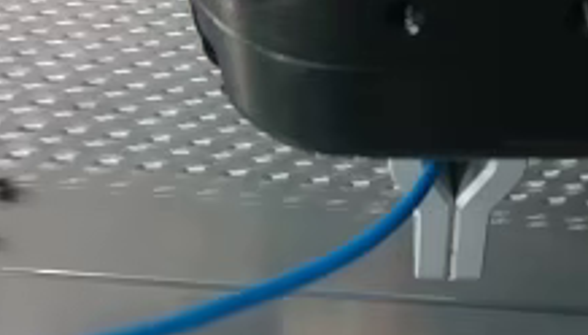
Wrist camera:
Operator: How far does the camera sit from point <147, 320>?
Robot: It's 0.333m away.
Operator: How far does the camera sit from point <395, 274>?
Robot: It's 0.357m away.
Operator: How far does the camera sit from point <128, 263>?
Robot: It's 0.355m away.
